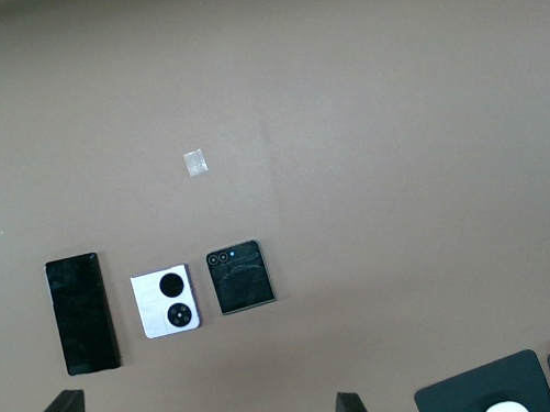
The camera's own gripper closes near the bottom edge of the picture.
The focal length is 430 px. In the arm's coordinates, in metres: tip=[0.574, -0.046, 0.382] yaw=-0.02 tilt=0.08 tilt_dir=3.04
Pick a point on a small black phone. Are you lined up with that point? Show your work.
Small black phone: pixel (75, 280)
Going straight down, the gripper lands at: (253, 264)
Gap right in the picture ≈ -0.235 m
Gap up in the picture ≈ -0.019 m
Picture right, in the arm's axes = (cos(yaw), sin(yaw)) = (cos(-0.02), sin(-0.02)) = (1.000, -0.020)
Picture up, in the arm's axes = (-sin(yaw), cos(yaw)) = (0.020, 1.000)
Move = gap right × picture right + gap up × picture up = -0.235 × (1.000, -0.020) + (-0.019) × (0.020, 1.000) = (-0.235, -0.014) m
New position = tip + move = (0.574, -0.046) + (-0.235, -0.014) = (0.339, -0.060) m
Length of the move = √((-0.235)² + (-0.014)²) = 0.235 m
Lined up (within 0.02 m)? 0.235 ≥ 0.02, so no
